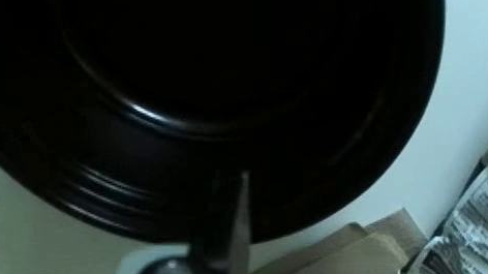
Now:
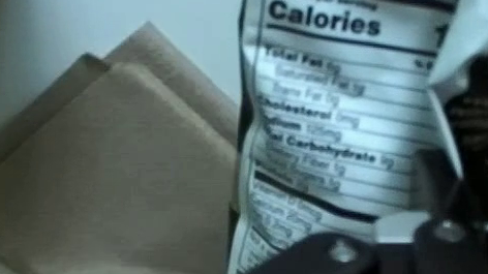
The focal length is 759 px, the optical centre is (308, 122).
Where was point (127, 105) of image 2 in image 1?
[372, 263]
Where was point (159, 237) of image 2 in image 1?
out of view
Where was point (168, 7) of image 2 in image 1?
[422, 201]
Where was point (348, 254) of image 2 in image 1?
on the gripper
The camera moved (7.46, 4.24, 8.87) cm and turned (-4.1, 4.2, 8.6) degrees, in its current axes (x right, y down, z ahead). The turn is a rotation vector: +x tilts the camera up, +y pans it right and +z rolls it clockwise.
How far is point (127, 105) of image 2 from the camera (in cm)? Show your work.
In image 1: (372, 263)
Lens distortion: small
With the camera's turn undone = (372, 263) rotated by (4.1, -4.2, -8.6) degrees = (332, 200)
Shift in x = 332 − 127 = 205 px
Pixels from centre = 332 − 308 = 24 px
Depth = (focal length × move right − pixels from centre × move ahead) / shift = (759 × 7.46 − 24 × 8.87) / 205 = (5662.14 − 212.88) / 205 = 5449.26 / 205 = 26.6 cm
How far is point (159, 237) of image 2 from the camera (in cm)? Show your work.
In image 1: out of view, so can't triangulate
Depth by eye ≈ 30.0 cm
